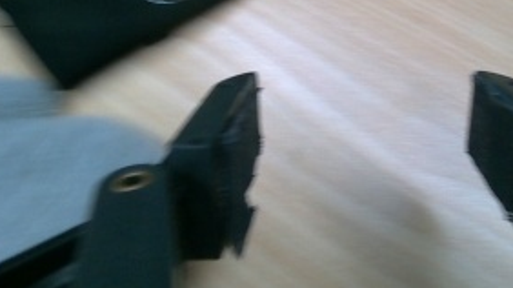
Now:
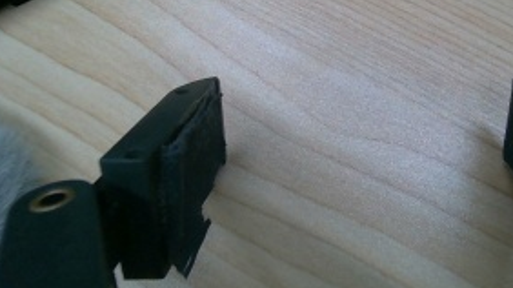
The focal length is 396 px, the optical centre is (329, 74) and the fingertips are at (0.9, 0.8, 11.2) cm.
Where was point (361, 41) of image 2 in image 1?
[431, 93]
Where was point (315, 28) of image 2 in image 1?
[394, 80]
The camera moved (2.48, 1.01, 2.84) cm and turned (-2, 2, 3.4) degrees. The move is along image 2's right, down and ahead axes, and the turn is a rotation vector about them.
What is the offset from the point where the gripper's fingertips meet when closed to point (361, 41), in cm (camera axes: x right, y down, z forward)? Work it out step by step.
In image 1: (431, 93)
Lens distortion: small
With the camera's turn undone = (431, 93) rotated by (2, -2, -3.4) degrees = (417, 73)
Shift in x = 417 - 361 = 56 px
Pixels from centre = 417 - 329 = 88 px
Depth = (focal length * move right - pixels from centre * move ahead) / shift = (396 * 2.48 - 88 * 2.84) / 56 = (982.08 - 249.92) / 56 = 732.16 / 56 = 13.1 cm
Right of the camera = (x - centre x) * depth / focal length = (361 - 329) * 13.1 / 396 = 1.1 cm
Down from the camera = (y - centre y) * depth / focal length = (41 - 74) * 13.1 / 396 = -1.1 cm
From the fingertips = (right, down, depth) - fingertips = (1.1, -1.1, 13.1) - (0.9, 0.8, 11.2) = (0.2, -1.9, 1.9) cm
Would closing now pinch that exact spot? no
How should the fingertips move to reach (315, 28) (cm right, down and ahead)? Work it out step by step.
In image 1: (394, 80)
Lens distortion: small
With the camera's turn undone = (394, 80) rotated by (2, -2, -3.4) degrees = (380, 63)
Shift in x = 380 - 315 = 65 px
Pixels from centre = 380 - 329 = 51 px
Depth = (focal length * move right - pixels from centre * move ahead) / shift = (396 * 2.48 - 51 * 2.84) / 65 = (982.08 - 144.84) / 65 = 837.24 / 65 = 12.9 cm
Right of the camera = (x - centre x) * depth / focal length = (315 - 329) * 12.9 / 396 = -0.5 cm
Down from the camera = (y - centre y) * depth / focal length = (28 - 74) * 12.9 / 396 = -1.5 cm
From the fingertips = (right, down, depth) - fingertips = (-0.5, -1.5, 12.9) - (0.9, 0.8, 11.2) = (-1.4, -2.3, 1.7) cm
Would closing now pinch that exact spot? no
